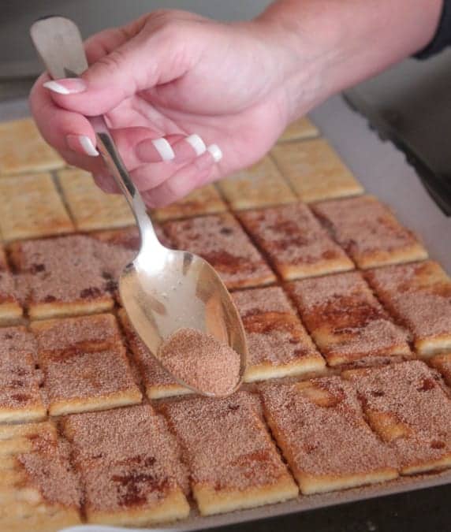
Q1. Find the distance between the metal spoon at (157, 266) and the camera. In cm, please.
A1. I'd estimate 55.0 centimeters.

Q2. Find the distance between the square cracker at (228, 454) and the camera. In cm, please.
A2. I'd estimate 50.3 centimeters.

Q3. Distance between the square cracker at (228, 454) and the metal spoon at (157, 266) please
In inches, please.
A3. Roughly 3.6 inches.

